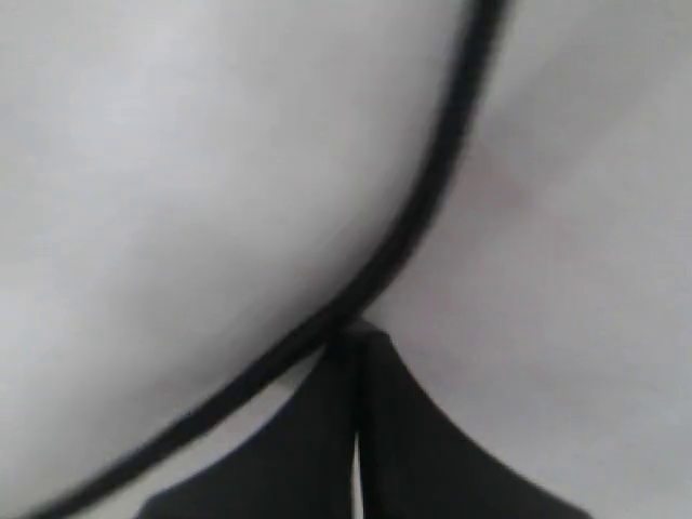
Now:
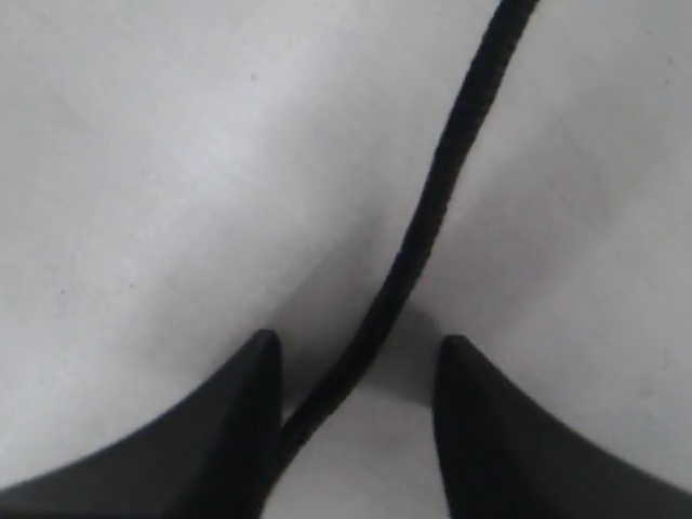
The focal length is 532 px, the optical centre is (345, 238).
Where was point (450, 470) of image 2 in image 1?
on the gripper
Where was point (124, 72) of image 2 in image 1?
out of view
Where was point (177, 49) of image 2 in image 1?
out of view
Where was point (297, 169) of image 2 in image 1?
out of view
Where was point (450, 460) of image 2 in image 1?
on the gripper
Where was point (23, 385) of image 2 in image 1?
out of view
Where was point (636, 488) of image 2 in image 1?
on the gripper
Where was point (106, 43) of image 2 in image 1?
out of view
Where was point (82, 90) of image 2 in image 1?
out of view
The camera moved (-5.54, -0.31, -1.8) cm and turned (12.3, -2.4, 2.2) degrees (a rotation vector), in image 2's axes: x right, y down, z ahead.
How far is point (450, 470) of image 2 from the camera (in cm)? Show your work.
Match in image 1: it moves with the camera, so can't triangulate
Depth by eye ≈ 10.4 cm
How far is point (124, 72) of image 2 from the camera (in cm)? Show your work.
Match in image 1: out of view, so can't triangulate
Depth by eye ≈ 11.8 cm
